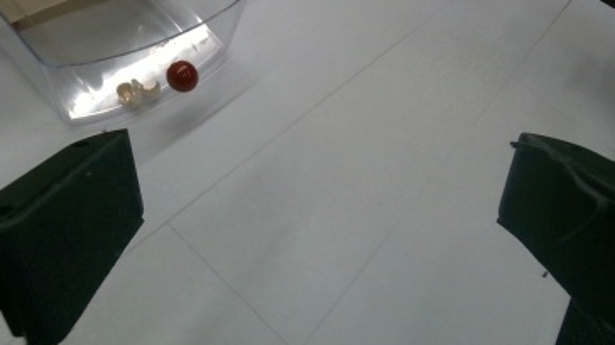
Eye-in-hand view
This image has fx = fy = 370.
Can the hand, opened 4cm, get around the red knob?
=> yes
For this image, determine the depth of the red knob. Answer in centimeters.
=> about 20.2cm
